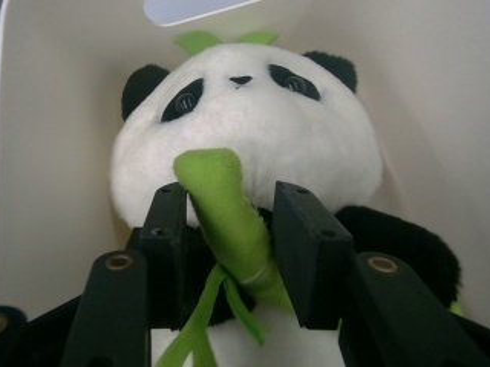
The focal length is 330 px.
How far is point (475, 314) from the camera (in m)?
0.155
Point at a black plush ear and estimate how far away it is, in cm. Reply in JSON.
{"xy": [146, 78], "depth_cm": 19.4}
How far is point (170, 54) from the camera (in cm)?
20.2
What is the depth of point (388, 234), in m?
0.117
